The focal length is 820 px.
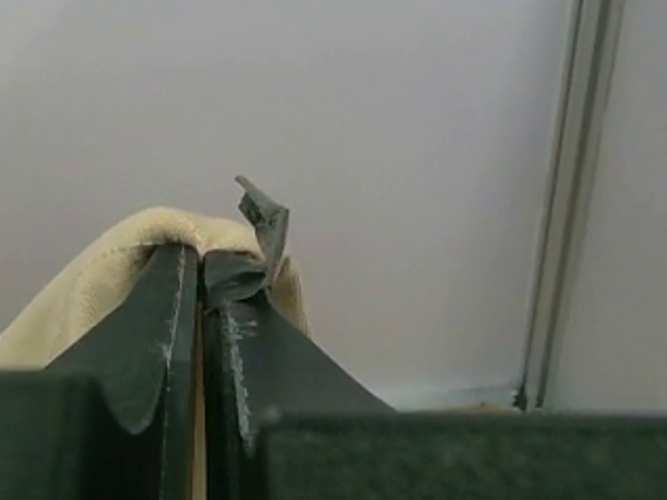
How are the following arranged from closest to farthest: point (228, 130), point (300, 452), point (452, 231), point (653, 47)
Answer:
point (300, 452)
point (653, 47)
point (228, 130)
point (452, 231)

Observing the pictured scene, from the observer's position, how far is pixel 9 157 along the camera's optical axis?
2.348 feet

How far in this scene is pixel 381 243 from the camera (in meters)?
0.850

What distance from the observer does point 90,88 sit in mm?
689

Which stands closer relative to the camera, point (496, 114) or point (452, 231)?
point (496, 114)

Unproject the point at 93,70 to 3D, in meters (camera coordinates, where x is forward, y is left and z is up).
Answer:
(0.678, 0.208, 0.155)

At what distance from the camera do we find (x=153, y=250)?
13.7 cm

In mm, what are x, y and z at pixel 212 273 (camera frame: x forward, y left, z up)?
(122, 18, -3)

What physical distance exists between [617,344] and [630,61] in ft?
0.860

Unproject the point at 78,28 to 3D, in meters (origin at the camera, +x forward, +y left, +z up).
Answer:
(0.653, 0.214, 0.185)

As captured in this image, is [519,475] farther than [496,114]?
No

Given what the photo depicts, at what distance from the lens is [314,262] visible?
85.1 cm

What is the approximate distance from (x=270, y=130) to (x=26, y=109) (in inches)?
8.73

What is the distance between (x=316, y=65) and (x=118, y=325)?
640 millimetres

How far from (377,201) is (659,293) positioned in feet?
0.842

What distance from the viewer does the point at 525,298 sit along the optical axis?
3.044 feet

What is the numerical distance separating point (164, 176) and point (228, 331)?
0.680 meters

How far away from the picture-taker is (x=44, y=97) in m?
0.685

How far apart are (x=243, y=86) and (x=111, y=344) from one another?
0.643 m

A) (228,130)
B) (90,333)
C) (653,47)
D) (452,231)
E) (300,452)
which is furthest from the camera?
(452,231)

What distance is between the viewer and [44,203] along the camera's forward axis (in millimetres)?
753

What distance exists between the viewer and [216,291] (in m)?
0.113

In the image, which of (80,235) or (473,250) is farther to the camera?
(473,250)
